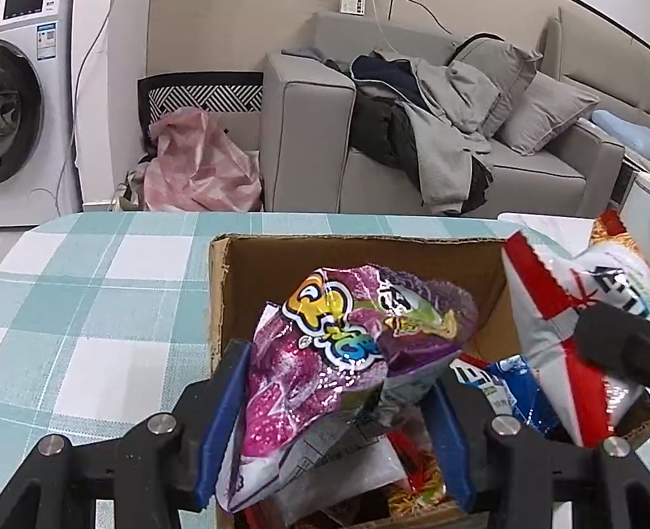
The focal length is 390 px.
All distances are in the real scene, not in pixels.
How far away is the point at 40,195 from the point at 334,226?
3.782 feet

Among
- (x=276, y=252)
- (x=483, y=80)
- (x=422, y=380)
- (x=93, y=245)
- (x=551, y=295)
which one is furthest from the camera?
(x=483, y=80)

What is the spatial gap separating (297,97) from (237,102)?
0.806 m

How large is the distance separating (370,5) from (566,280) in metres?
1.752

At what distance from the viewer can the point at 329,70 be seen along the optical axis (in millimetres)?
1091

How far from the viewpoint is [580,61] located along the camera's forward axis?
5.557 feet

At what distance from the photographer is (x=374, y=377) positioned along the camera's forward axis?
8.8cm

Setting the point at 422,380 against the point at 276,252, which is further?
the point at 276,252

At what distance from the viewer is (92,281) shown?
1.033 feet

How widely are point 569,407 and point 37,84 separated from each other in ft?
4.286

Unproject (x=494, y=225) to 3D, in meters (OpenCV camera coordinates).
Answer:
(0.236, -0.053, 0.507)

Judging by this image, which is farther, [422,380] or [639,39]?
[639,39]

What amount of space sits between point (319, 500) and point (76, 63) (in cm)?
127.2

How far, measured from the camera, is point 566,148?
55.80 inches

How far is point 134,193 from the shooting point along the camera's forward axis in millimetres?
1257

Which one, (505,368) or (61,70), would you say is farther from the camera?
(61,70)

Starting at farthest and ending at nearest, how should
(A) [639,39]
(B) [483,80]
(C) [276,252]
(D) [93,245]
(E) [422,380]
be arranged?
(A) [639,39], (B) [483,80], (D) [93,245], (C) [276,252], (E) [422,380]

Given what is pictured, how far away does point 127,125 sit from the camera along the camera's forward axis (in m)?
1.250

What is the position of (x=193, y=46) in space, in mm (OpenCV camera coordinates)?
(-572, -927, 1425)

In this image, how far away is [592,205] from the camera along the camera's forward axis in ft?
4.522

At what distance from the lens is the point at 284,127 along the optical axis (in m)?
0.946

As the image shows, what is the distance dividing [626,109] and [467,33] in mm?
1353

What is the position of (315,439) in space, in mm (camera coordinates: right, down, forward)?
(-3, 43, 91)
